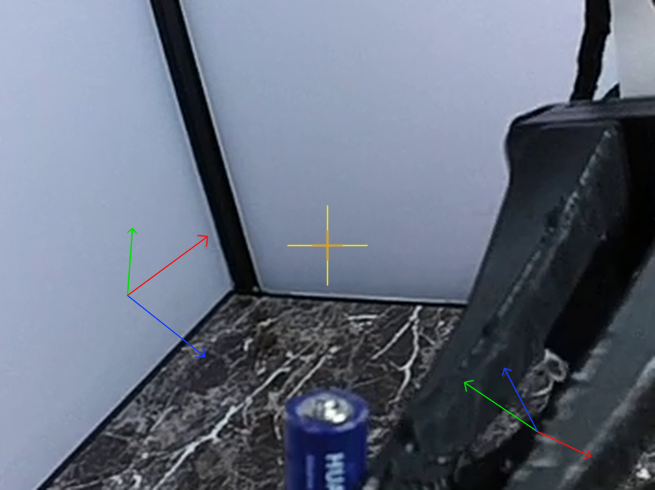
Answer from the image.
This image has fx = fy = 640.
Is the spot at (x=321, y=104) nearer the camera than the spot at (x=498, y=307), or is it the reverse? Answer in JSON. {"value": "spot at (x=498, y=307)"}
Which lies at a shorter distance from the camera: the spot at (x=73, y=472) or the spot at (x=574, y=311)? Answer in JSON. {"value": "spot at (x=574, y=311)"}
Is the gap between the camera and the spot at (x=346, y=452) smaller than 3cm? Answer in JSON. {"value": false}
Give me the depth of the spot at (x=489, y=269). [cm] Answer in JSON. {"value_cm": 9.6}
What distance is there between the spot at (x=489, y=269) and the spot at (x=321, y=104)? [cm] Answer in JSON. {"value_cm": 77.1}
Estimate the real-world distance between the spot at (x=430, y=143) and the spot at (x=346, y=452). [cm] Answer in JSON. {"value_cm": 75.3}
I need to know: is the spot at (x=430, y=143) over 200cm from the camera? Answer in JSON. {"value": false}
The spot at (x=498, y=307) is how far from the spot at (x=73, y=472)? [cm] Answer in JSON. {"value_cm": 69.6}
